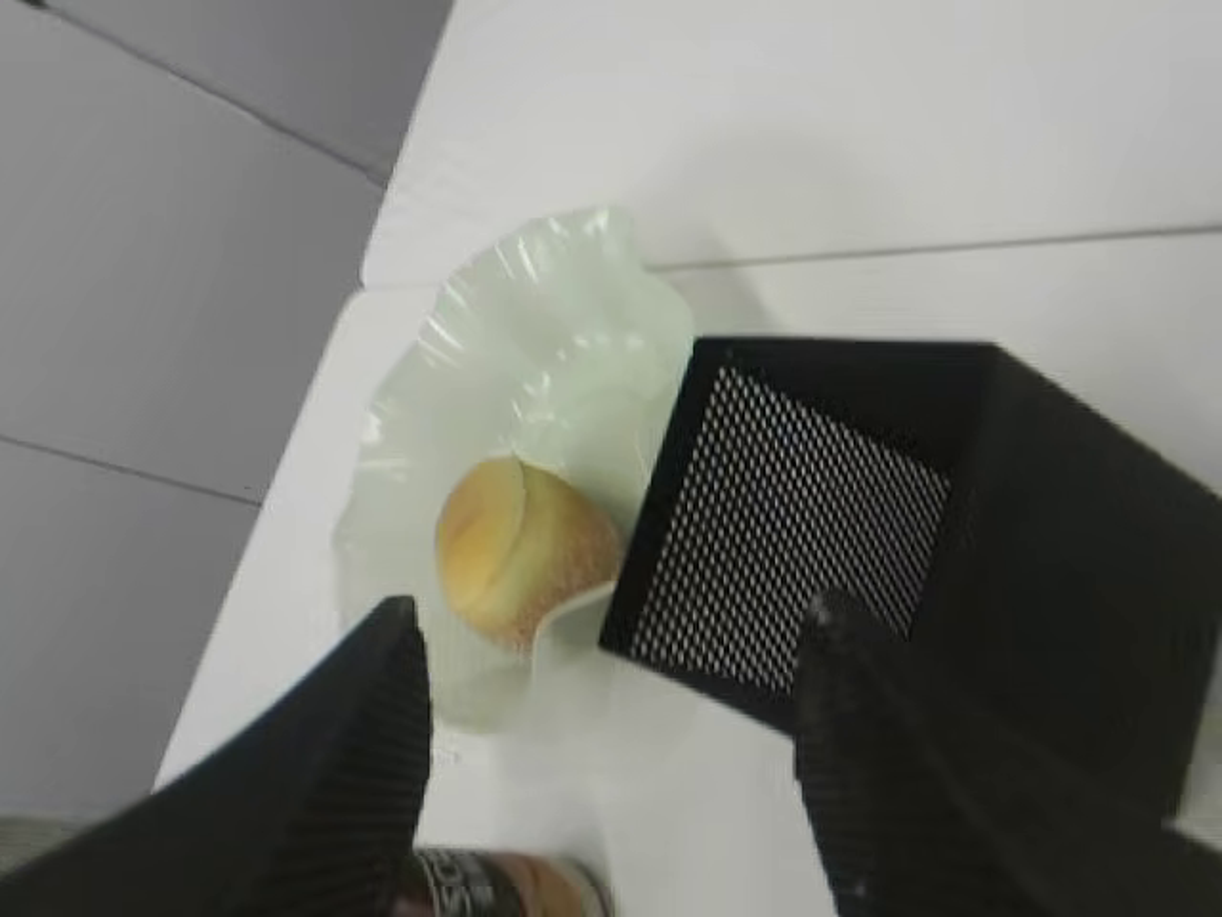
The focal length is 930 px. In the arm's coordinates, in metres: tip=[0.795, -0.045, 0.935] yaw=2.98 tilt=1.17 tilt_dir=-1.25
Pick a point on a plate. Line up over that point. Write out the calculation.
Plate: pixel (548, 354)
Spot straight below the gripper: (1106, 761)
Error right in the picture ≈ -0.193 m
Error up in the picture ≈ 0.207 m
Picture right, in the arm's axes = (cos(yaw), sin(yaw)) = (cos(2.98), sin(2.98)) = (-0.987, 0.161)
Picture up, in the arm's axes = (-sin(yaw), cos(yaw)) = (-0.161, -0.987)
Move = error right × picture right + error up × picture up = -0.193 × (-0.987, 0.161) + 0.207 × (-0.161, -0.987) = (0.157, -0.235) m
Target = tip + move = (0.795, -0.045) + (0.157, -0.235) = (0.952, -0.280) m
Distance to move = √(0.157² + (-0.235)²) = 0.283 m
Already lined up (within 0.02 m)? 0.283 ≥ 0.02, so no
